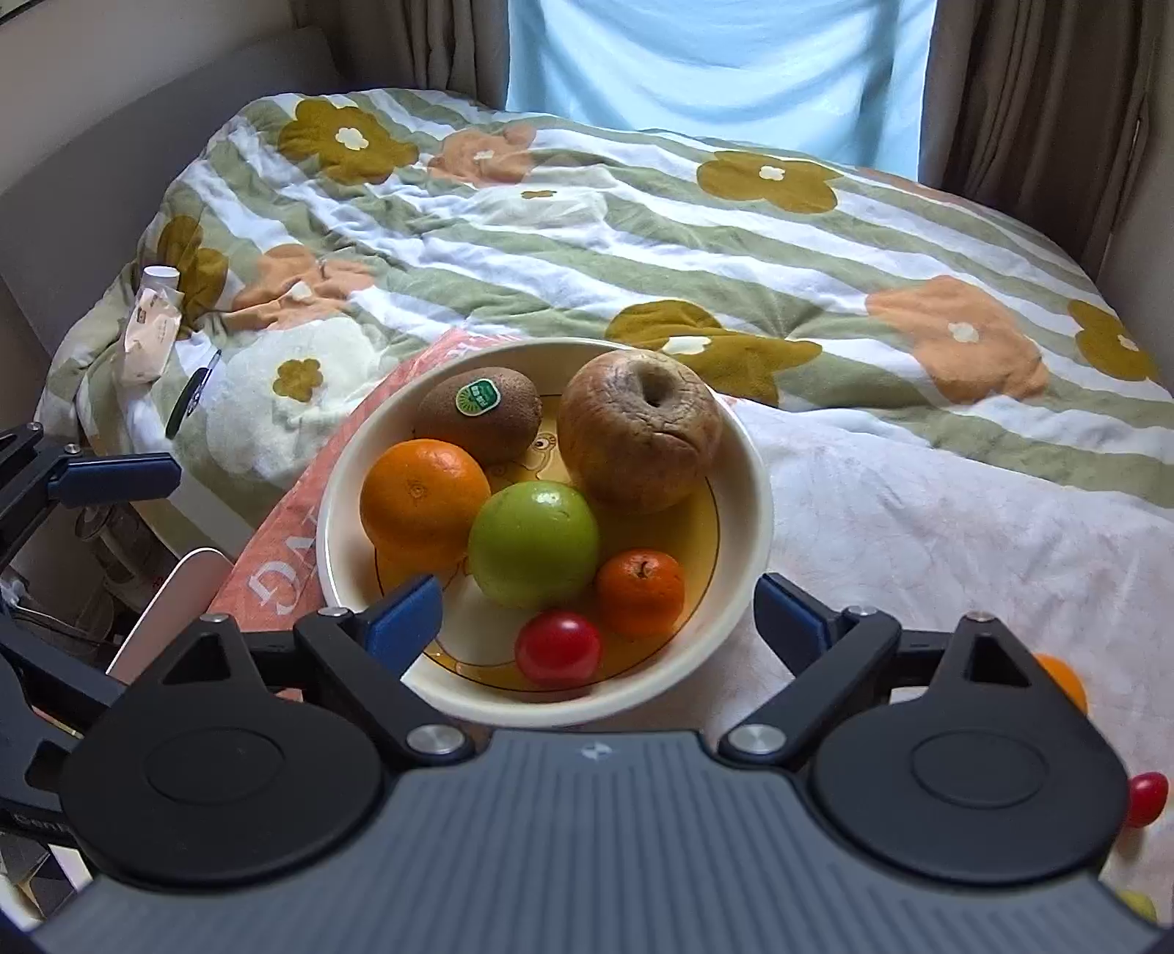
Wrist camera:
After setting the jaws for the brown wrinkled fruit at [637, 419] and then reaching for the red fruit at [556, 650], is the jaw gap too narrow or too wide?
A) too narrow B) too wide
B) too wide
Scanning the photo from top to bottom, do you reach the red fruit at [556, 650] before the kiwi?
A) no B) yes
A) no
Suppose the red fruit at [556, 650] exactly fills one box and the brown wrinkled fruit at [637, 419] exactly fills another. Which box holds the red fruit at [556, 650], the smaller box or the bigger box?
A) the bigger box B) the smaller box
B) the smaller box
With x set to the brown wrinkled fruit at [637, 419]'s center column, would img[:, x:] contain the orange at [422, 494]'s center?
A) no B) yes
A) no
